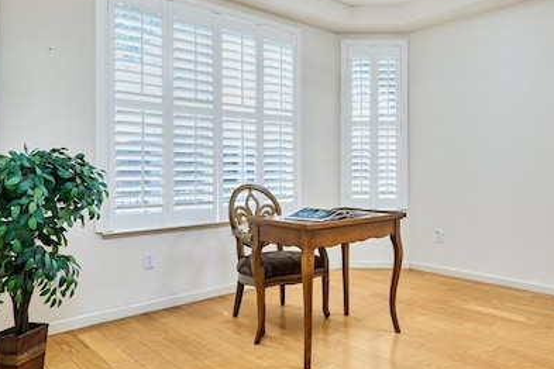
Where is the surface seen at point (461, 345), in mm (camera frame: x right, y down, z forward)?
(1127, 978, 2652)

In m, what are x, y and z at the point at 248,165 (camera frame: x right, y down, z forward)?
(-0.24, -0.18, 4.06)

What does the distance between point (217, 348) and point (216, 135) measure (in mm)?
1754

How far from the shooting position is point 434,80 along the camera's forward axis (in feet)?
14.6

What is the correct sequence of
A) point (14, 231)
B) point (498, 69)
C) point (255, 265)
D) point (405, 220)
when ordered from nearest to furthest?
point (14, 231), point (255, 265), point (498, 69), point (405, 220)

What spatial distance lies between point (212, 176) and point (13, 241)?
175 centimetres

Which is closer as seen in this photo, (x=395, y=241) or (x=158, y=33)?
(x=395, y=241)

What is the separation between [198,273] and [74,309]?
933 millimetres

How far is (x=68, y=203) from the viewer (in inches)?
97.0

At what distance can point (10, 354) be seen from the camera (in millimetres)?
2377

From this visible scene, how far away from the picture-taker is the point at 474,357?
8.16 ft

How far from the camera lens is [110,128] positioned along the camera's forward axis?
10.8 ft

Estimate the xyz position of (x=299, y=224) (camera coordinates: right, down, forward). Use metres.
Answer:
(0.13, 0.21, 2.40)

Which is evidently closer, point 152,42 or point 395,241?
point 395,241

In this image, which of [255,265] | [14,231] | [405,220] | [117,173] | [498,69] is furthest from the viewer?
[405,220]

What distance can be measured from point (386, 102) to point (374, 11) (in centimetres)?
94

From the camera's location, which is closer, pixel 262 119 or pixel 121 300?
pixel 121 300

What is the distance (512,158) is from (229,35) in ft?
9.09

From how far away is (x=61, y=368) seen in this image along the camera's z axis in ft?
8.45

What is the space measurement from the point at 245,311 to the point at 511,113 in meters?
2.90

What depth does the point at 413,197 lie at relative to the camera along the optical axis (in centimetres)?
465

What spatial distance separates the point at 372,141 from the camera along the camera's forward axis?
471cm

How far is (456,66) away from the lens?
4.28 metres
